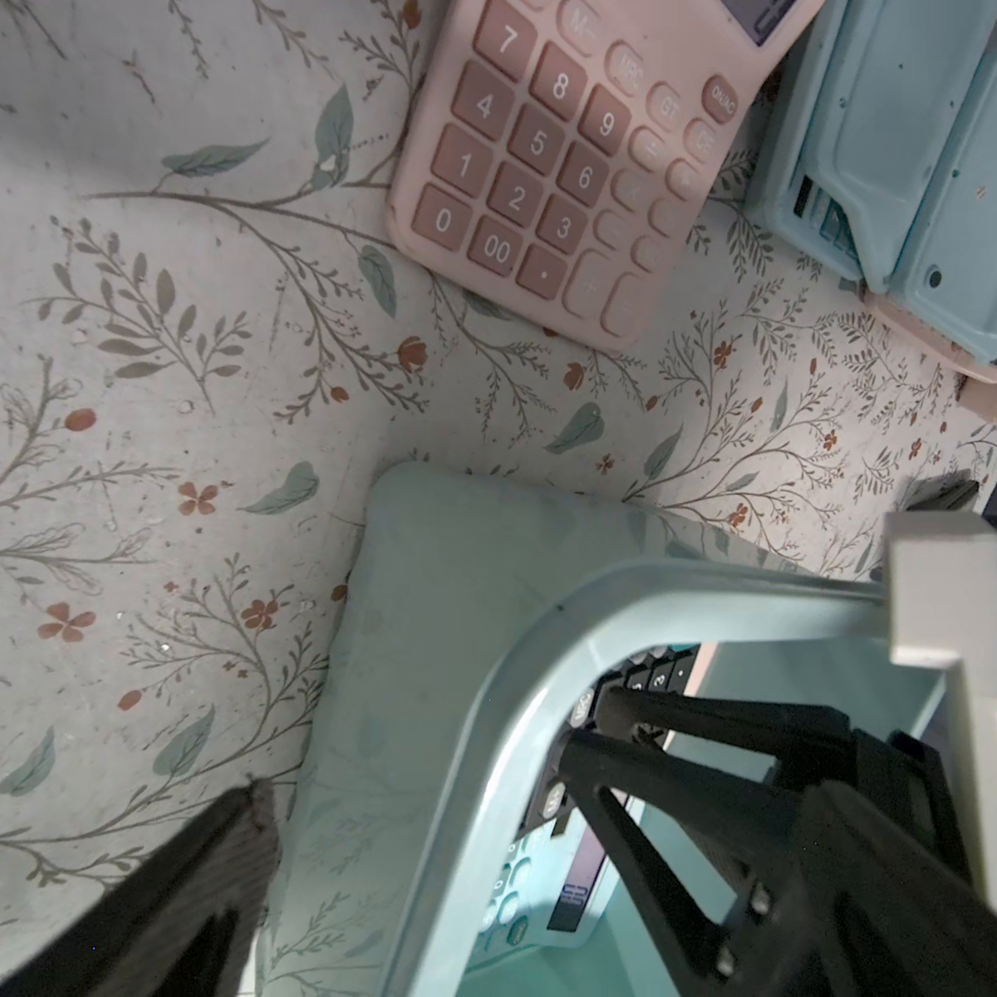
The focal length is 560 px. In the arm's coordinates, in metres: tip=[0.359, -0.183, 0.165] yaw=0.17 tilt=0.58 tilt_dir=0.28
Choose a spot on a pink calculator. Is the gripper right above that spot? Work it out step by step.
Pink calculator: pixel (559, 154)
Going straight down, the gripper lands at: (521, 805)
Offset right in the image ≈ 0.093 m
Offset up in the image ≈ 0.110 m
Image right, in the arm's axes = (cos(yaw), sin(yaw)) = (cos(0.17), sin(0.17)) = (0.986, 0.169)
Image up, in the arm's axes = (-sin(yaw), cos(yaw)) = (-0.169, 0.986)
Move = offset right × image right + offset up × image up = 0.093 × (0.986, 0.169) + 0.110 × (-0.169, 0.986) = (0.073, 0.124) m
Goal = tip + move = (0.359, -0.183) + (0.073, 0.124) = (0.432, -0.059) m
Length of the move = √(0.073² + 0.124²) = 0.144 m
Lined up (within 0.02 m)? 0.144 ≥ 0.02, so no
